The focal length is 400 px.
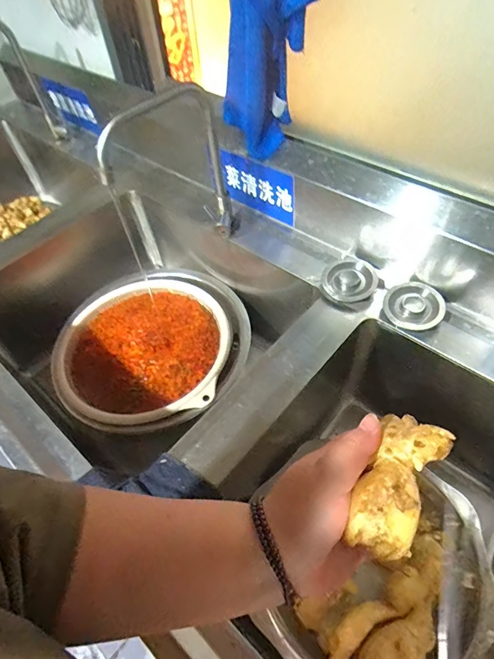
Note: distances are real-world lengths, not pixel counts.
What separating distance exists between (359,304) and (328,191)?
18.2 centimetres

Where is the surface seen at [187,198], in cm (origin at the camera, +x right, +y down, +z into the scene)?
(-12.3, -27.2, 82.4)

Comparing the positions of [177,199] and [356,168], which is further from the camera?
[177,199]

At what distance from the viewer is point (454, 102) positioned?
549 mm

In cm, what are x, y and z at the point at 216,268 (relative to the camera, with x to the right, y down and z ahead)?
(-6.3, -12.5, 81.7)

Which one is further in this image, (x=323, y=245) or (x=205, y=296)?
(x=205, y=296)

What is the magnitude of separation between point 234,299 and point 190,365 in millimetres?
171

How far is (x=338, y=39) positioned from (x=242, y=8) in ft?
0.461

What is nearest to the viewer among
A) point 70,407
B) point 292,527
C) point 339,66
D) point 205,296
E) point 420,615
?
point 292,527

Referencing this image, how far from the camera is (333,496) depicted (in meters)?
0.239

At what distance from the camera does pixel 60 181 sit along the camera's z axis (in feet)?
4.111

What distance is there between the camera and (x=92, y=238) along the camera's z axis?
0.834 m

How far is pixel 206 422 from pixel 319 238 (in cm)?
36.4

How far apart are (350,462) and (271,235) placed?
0.564 meters

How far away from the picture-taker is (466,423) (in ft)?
2.076

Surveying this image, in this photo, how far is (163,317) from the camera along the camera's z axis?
80.1cm

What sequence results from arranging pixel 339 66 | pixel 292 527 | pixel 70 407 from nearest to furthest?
1. pixel 292 527
2. pixel 339 66
3. pixel 70 407

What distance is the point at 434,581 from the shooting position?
0.539 m

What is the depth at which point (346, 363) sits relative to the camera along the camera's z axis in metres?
0.620

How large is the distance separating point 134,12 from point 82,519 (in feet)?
3.308

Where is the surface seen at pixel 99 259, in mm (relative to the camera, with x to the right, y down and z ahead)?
(-326, -154, 883)

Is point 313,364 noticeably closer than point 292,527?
No

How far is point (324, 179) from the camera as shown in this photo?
614mm
